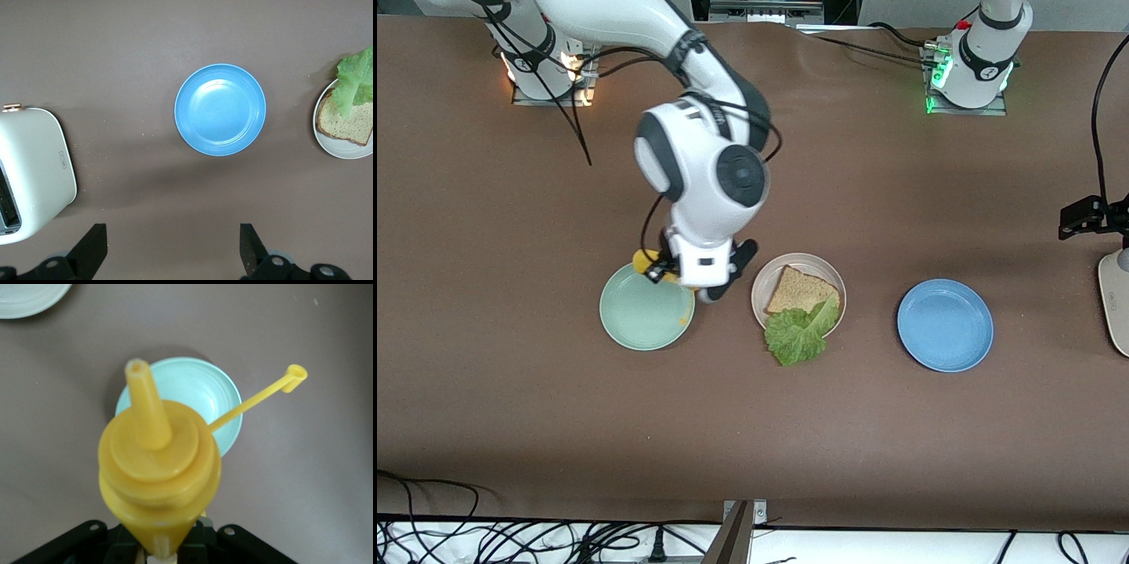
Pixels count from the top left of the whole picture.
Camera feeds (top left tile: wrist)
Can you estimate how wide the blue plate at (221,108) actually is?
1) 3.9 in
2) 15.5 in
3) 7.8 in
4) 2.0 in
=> 3)
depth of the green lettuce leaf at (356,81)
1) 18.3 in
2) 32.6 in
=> 1)
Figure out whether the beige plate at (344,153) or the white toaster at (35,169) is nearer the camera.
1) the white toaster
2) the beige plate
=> 1)
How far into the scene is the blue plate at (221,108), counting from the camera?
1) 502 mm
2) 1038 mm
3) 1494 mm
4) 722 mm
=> 1)
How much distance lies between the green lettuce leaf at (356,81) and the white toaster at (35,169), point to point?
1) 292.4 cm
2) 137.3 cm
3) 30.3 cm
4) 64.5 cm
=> 4)
